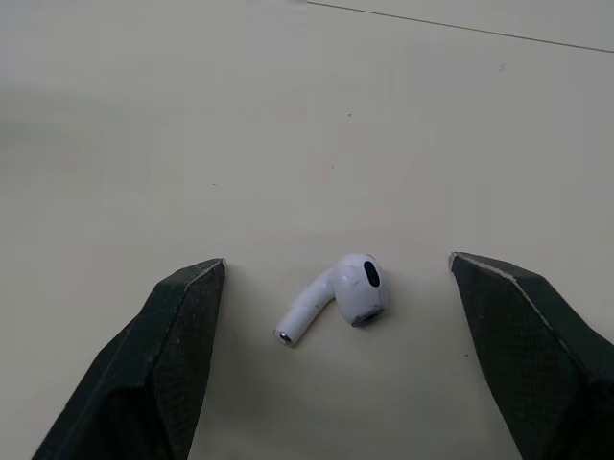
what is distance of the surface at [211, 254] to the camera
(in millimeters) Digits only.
108
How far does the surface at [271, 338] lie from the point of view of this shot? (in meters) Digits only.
0.10
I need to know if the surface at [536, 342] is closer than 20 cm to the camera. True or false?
True
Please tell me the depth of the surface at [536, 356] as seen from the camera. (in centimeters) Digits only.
6
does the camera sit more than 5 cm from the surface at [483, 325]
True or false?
True
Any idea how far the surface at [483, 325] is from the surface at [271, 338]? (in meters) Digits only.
0.05
